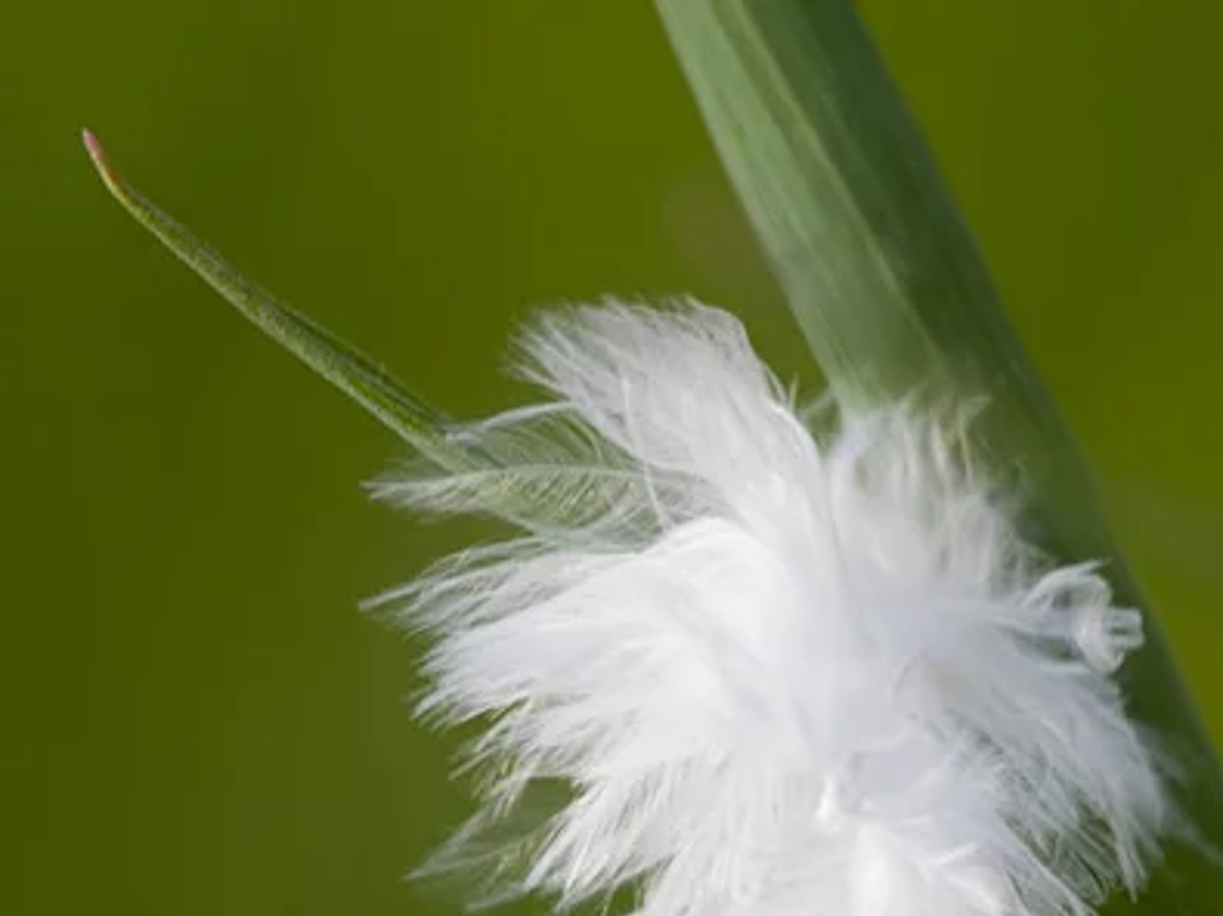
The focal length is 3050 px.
If you stretched a string from the white feather located at (797, 744) straight to the green grass blade located at (289, 326), how long would it be in centimeters?
2.6 cm.

Where along the depth axis is the white feather, counting from the camera in centimeters?
12.2 cm.

From where this photo was taken, how far away is the green grass blade located at (289, 326) in centimeters?
11.2 cm.

How far does the camera sit from the point at (1128, 818) in centimeters?
12.0 cm.

camera to the point at (713, 719) distance pls
(Unit: centimeters)
12.3 cm.

I want to know how far the point at (561, 713) is from the camera. (Unit: centimeters)
12.9 cm.

